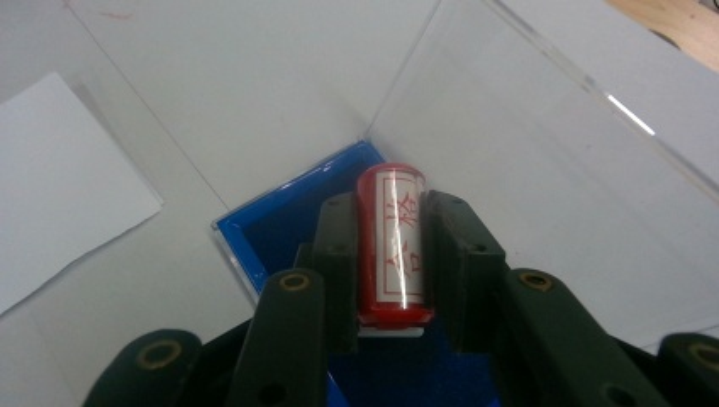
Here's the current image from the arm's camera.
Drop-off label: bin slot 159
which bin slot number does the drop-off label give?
Slot 159
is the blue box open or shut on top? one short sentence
The blue box is open on top.
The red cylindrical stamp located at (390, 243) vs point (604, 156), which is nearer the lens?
the red cylindrical stamp located at (390, 243)
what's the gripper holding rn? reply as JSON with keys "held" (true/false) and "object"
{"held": true, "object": "red cylinder with a white label and red characters"}
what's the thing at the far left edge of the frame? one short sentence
It's a plain white sheet of paper.
